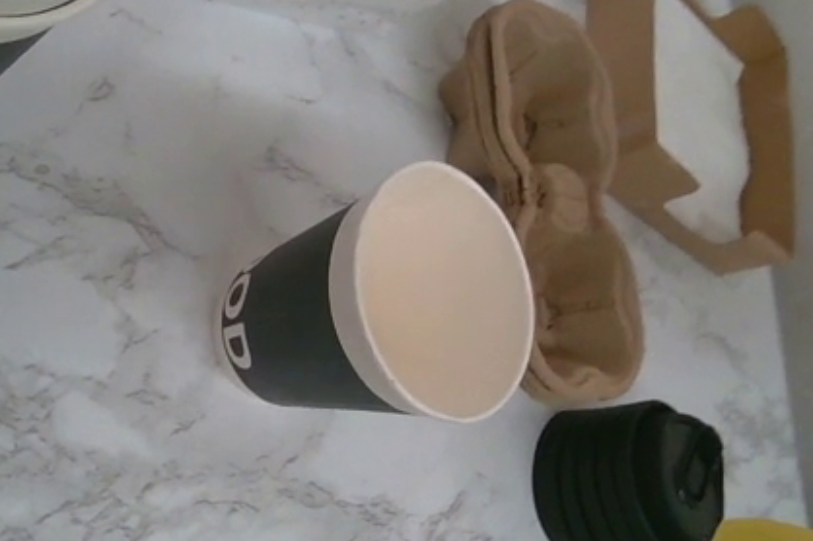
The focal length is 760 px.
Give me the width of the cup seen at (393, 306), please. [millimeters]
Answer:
About 77 millimeters.
